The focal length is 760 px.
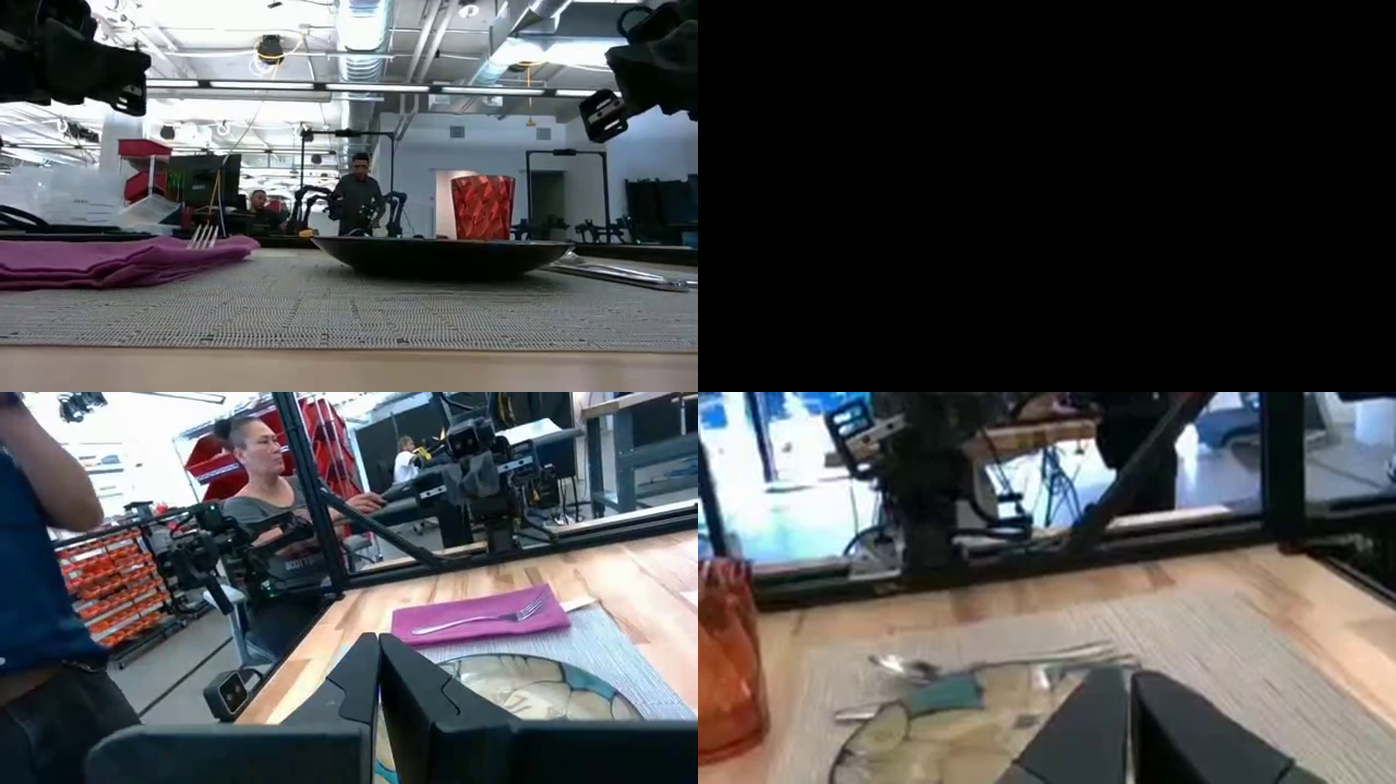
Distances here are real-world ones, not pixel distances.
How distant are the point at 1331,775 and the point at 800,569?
0.58 meters

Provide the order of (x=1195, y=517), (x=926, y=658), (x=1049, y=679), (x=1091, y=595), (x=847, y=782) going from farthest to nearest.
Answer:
(x=1195, y=517)
(x=1091, y=595)
(x=926, y=658)
(x=1049, y=679)
(x=847, y=782)

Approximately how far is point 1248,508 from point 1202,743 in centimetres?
79.6

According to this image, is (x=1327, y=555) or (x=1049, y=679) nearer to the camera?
(x=1049, y=679)

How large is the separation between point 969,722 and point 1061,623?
0.624 feet

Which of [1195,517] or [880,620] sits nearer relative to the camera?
[880,620]

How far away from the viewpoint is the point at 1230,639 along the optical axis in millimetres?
583

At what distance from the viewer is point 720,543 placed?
3.58m

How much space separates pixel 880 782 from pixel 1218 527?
52.5 cm

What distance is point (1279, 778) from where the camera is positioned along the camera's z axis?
0.234ft

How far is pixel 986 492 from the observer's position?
2.568 feet

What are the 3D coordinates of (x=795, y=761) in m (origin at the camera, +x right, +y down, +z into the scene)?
(-0.157, 0.109, 0.481)

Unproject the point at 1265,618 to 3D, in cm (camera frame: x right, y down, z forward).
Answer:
(17.8, 2.5, 61.6)

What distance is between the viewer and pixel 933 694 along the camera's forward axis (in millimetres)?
498

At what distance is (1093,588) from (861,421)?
0.27 m

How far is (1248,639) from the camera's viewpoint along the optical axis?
1.900ft

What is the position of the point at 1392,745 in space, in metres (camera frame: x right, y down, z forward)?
(0.196, 0.089, 0.426)

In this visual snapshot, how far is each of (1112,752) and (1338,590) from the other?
0.63 m

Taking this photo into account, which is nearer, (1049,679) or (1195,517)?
(1049,679)

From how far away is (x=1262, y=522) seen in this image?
0.79 meters

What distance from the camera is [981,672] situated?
1.688ft

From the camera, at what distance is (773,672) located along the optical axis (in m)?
0.62

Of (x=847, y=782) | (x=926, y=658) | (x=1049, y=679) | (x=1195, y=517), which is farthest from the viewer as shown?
(x=1195, y=517)
